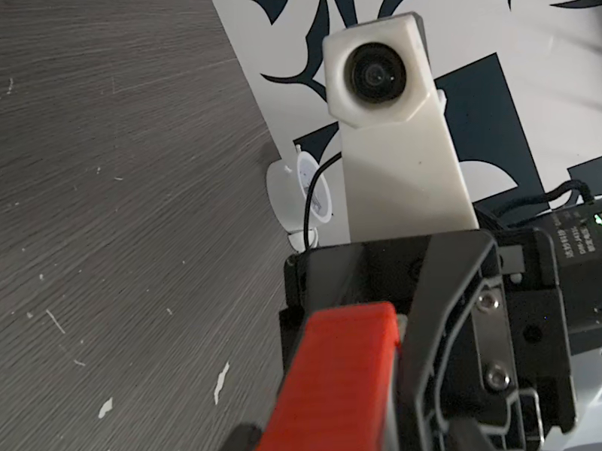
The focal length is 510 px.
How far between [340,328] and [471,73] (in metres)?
0.573

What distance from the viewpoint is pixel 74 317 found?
319mm

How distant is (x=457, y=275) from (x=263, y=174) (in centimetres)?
46.3

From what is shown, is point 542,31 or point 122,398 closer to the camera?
point 122,398

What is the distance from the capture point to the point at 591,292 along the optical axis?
0.217 m

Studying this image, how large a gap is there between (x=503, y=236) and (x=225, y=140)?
397mm

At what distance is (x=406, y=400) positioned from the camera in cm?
10.3

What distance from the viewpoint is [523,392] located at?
0.525ft

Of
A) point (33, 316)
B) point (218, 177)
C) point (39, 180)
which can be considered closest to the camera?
point (33, 316)

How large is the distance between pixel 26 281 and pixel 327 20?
47.1 centimetres

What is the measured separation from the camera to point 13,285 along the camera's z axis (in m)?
0.292

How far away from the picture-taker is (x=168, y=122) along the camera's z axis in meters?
0.455

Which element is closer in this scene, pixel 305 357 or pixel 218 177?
pixel 305 357

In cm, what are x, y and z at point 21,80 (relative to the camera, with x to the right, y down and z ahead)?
(-17.4, -8.7, 32.9)

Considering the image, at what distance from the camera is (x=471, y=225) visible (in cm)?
18.5

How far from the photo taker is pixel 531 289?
17.5cm

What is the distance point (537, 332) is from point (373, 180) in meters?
0.075

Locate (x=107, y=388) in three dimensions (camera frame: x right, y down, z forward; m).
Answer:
(-0.113, 0.089, 0.328)

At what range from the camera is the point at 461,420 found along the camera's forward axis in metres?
0.091

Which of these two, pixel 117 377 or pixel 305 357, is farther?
pixel 117 377

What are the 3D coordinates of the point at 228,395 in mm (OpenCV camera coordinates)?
(-54, 123, 424)

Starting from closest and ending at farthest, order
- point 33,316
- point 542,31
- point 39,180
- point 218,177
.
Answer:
point 33,316 < point 39,180 < point 218,177 < point 542,31

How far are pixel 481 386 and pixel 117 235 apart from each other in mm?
281
